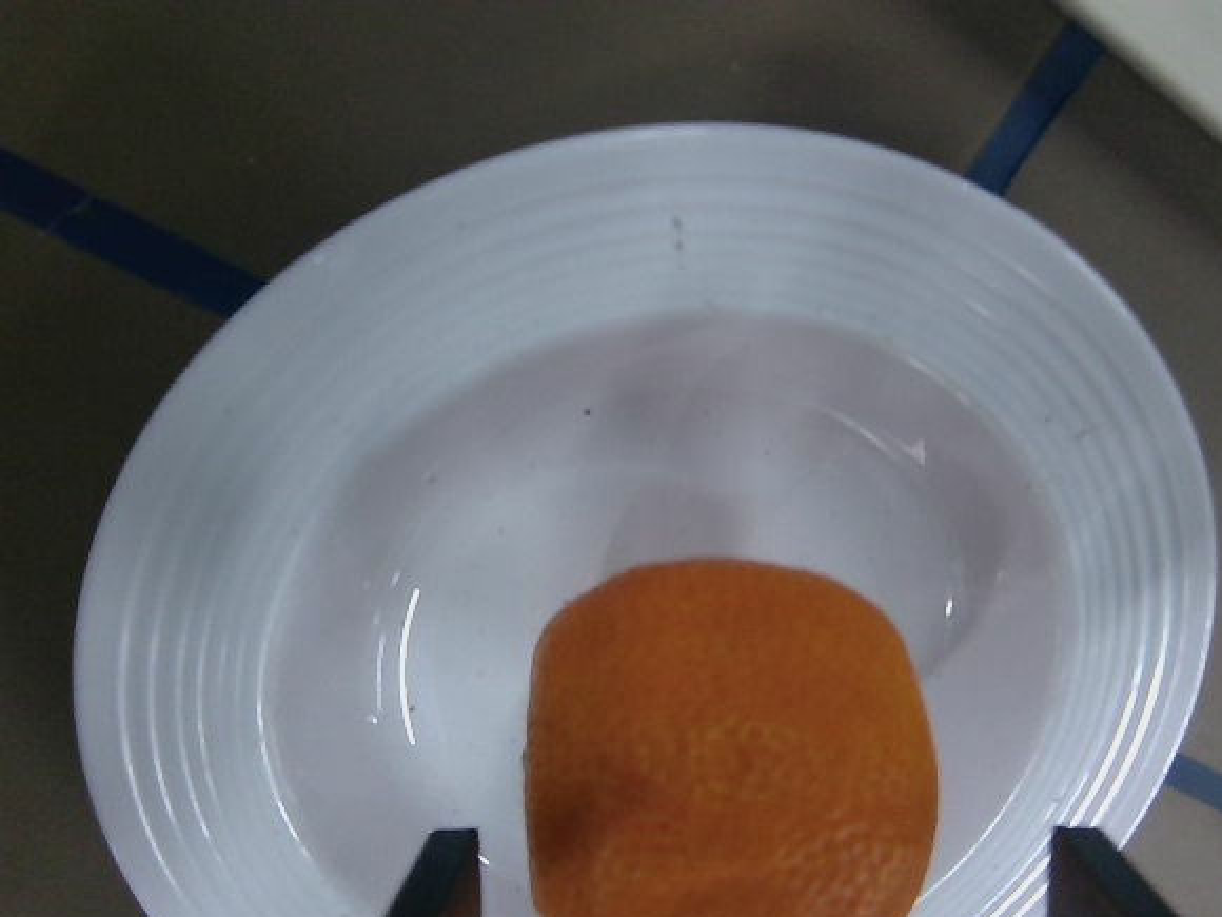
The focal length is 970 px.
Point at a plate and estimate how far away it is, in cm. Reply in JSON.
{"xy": [234, 485], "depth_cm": 16.9}
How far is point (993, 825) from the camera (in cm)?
24.4
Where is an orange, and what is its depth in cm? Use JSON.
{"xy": [727, 772], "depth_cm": 16.4}
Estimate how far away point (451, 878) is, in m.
0.133
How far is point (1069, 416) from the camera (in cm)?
19.9
